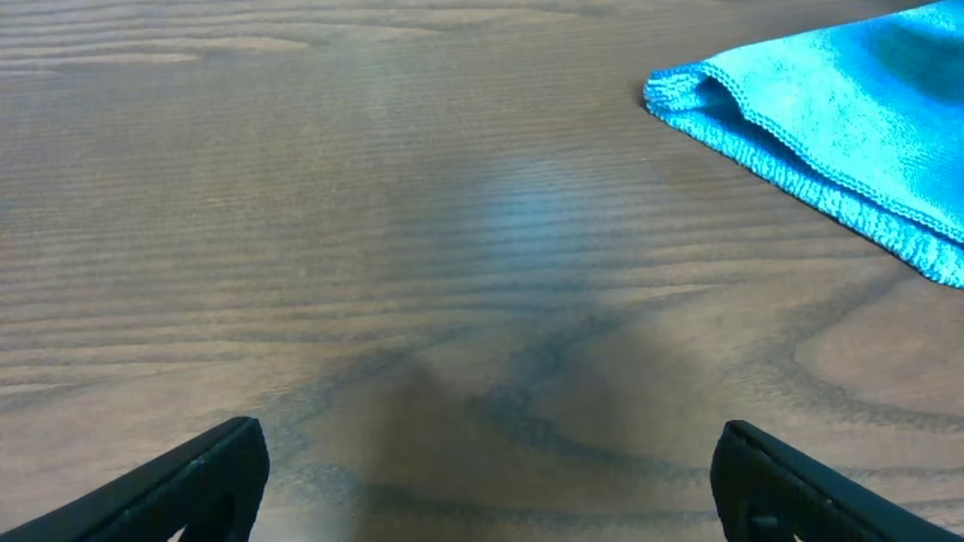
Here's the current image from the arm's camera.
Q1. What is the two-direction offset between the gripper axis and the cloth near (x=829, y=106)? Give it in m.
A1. right by 0.17 metres, up by 0.04 metres

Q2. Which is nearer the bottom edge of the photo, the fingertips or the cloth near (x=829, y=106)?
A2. the fingertips

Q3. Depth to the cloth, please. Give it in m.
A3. 0.24 metres

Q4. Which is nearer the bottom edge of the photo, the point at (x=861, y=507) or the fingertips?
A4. the point at (x=861, y=507)

